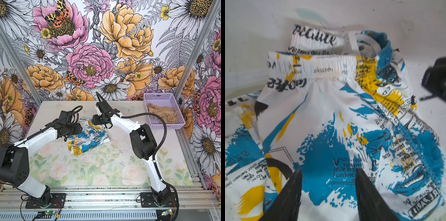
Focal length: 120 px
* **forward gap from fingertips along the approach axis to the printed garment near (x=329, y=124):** 50 millimetres
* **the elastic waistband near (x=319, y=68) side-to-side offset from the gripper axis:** left 9 millimetres
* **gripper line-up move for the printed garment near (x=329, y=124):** right 1 millimetre, up 12 millimetres
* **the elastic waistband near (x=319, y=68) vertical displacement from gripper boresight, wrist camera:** up 60 millimetres
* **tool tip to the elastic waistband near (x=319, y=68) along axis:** 86 millimetres
